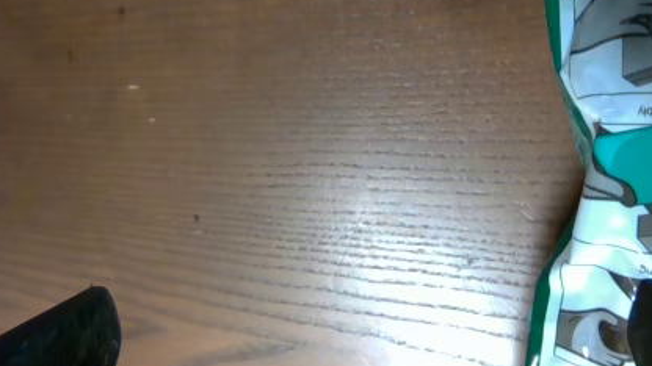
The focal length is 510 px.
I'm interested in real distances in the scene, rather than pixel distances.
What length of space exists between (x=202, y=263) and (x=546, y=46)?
0.609 feet

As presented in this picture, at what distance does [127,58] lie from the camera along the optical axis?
0.241 meters

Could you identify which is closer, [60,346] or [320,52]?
[60,346]

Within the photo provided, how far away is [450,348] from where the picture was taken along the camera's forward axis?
8.90 inches

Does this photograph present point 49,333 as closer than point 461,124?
Yes

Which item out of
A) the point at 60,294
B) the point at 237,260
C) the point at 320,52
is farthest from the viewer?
the point at 60,294

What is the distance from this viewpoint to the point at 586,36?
14.9cm

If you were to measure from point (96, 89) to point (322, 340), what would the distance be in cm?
16.2

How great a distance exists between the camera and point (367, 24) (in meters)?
0.198

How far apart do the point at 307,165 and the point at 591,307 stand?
0.123 metres

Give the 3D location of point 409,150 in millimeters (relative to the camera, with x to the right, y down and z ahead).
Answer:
(35, -13, 207)

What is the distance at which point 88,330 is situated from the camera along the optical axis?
0.090 metres

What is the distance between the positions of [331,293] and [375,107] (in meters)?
0.089

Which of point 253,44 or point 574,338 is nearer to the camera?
point 574,338

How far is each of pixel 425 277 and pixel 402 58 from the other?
0.309 feet

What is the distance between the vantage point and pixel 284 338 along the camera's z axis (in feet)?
0.837

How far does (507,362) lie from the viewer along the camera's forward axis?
0.718 ft

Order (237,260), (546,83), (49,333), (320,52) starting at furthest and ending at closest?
(237,260), (320,52), (546,83), (49,333)

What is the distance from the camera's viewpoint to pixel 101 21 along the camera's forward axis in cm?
24.0

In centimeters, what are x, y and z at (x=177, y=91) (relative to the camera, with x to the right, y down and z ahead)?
(-6.8, -4.3, 23.7)

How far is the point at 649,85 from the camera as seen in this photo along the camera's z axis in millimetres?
142

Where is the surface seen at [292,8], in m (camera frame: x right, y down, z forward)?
(-0.014, -0.073, 0.207)

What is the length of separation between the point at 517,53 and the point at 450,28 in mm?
27
